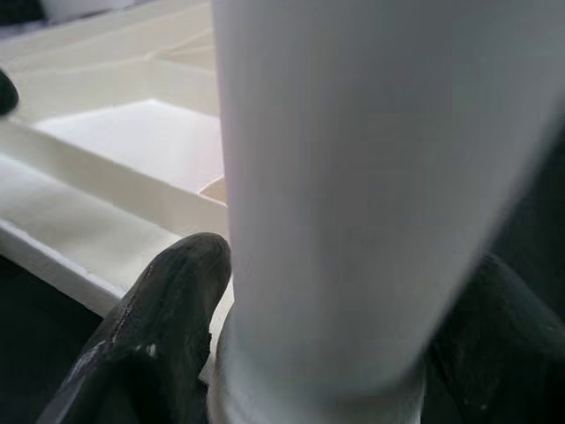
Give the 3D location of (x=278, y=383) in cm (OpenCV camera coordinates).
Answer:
(-0.1, 3.2, 6.4)

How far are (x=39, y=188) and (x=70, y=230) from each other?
4.5 centimetres

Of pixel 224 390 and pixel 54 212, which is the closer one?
pixel 224 390

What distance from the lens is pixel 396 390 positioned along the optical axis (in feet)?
0.21

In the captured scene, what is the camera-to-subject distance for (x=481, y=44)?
41 mm

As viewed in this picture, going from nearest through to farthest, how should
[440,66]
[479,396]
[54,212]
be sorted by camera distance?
[440,66], [479,396], [54,212]

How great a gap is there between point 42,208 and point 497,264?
201 millimetres

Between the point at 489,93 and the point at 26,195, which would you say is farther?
the point at 26,195

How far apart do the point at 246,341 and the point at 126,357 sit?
2.2cm

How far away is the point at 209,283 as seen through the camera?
7.3cm

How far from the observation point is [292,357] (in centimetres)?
6.1

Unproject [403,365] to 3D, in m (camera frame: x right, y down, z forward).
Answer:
(0.022, 0.028, 0.063)

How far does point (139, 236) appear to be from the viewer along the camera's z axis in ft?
0.55

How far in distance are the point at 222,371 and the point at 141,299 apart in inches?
0.99

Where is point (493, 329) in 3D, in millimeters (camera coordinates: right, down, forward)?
(36, 21, 61)

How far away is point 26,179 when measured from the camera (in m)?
0.20

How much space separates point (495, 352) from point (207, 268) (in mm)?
55

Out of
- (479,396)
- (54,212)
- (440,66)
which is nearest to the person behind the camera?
(440,66)

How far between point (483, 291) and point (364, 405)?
1.17 inches

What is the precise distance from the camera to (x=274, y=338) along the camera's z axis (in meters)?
0.06

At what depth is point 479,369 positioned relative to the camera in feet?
0.20

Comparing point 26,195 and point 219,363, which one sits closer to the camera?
point 219,363

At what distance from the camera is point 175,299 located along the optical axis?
0.209 feet
